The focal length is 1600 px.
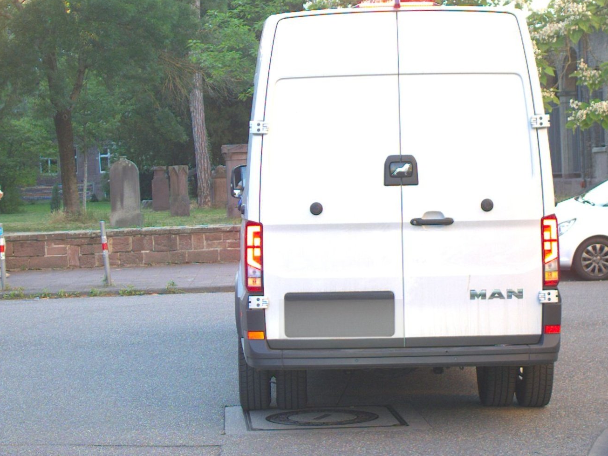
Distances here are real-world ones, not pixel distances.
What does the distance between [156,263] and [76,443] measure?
649 inches

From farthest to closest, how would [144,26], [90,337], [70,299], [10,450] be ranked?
[144,26] → [70,299] → [90,337] → [10,450]

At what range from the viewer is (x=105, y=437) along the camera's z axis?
31.4 ft

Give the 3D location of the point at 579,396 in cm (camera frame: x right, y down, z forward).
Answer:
(195, 118, 1135)

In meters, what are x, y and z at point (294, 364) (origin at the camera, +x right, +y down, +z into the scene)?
(-0.06, 0.80, 9.41)

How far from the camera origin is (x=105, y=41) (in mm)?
44839

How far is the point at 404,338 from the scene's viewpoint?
9.45 meters

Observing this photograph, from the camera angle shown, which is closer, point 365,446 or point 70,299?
point 365,446

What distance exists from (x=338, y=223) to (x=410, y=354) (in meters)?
0.87

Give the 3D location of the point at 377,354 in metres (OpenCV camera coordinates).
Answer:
(0.43, 0.74, 9.40)

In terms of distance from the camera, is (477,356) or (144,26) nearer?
(477,356)

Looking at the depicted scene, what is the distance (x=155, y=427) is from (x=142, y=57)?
31475mm

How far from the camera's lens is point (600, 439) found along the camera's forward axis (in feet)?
31.8

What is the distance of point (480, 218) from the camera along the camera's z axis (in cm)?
943

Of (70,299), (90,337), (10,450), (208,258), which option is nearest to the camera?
(10,450)

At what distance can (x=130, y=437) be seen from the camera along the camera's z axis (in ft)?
31.6

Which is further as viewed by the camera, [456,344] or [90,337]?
[90,337]

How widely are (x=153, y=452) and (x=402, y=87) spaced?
2.58m

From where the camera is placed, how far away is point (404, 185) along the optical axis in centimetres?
937

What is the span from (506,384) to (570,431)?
0.75 metres

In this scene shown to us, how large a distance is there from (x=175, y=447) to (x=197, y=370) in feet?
12.2

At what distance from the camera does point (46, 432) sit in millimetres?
9941

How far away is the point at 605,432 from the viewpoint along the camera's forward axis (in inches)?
389
